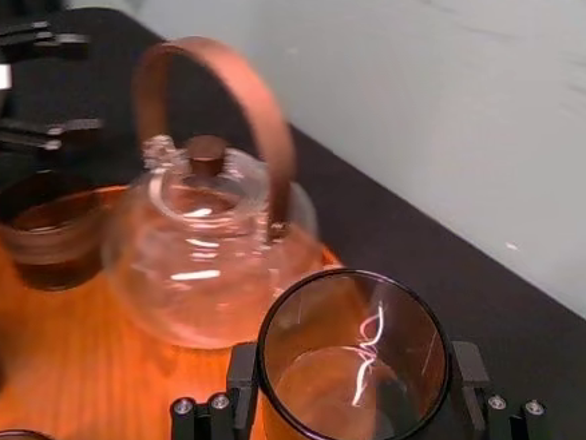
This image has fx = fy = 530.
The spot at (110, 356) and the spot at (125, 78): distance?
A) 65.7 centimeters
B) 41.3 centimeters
B
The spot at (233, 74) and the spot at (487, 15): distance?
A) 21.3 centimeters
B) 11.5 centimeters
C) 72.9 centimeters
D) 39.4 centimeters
A
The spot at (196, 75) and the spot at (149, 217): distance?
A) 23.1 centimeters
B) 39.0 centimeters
B
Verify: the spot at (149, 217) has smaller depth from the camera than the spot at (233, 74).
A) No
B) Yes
A
